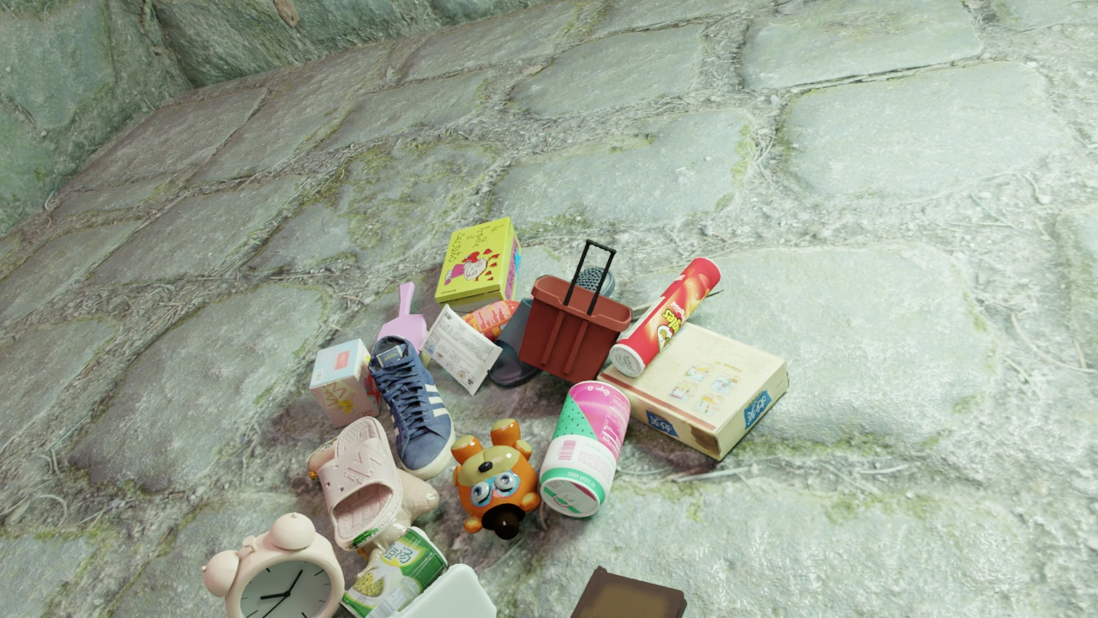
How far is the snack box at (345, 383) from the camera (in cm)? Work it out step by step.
Edges: (331, 346), (353, 421)
Real span across the line of sight ≈ 12.5 cm
Span in the image = √((353 − 331)² + (421 − 346)²) = 78 px
Focal length ≈ 790 px
Distance = focal length × real span ÷ span in the image = 790 × 12.5 ÷ 78 = 126.6 cm
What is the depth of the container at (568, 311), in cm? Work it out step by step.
Edges: (608, 246), (553, 375)
Real span across the line of sight ≈ 19.7 cm
Span in the image = √((608 − 553)² + (375 − 246)²) = 140 px
Distance = focal length × real span ÷ span in the image = 790 × 19.7 ÷ 140 = 111.2 cm
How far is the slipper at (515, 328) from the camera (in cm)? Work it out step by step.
Edges: (597, 265), (492, 383)
Real span across the line of sight ≈ 24.8 cm
Span in the image = √((597 − 492)² + (383 − 265)²) = 158 px
Distance = focal length × real span ÷ span in the image = 790 × 24.8 ÷ 158 = 124.0 cm
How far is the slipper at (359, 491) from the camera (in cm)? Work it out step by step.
Edges: (345, 427), (374, 539)
Real span across the line of sight ≈ 15.0 cm
Span in the image = √((374 − 345)² + (539 − 427)²) = 116 px
Distance = focal length × real span ÷ span in the image = 790 × 15.0 ÷ 116 = 102.2 cm
